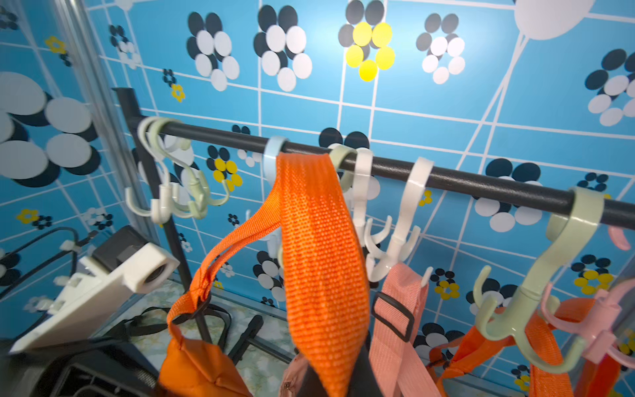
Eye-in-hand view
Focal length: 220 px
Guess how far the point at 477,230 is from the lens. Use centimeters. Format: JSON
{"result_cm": 45.6}

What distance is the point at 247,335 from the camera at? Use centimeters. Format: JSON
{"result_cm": 62.2}

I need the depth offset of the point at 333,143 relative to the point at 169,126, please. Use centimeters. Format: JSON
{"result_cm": 21.1}

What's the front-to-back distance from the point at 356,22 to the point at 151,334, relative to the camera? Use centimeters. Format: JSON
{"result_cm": 23.1}

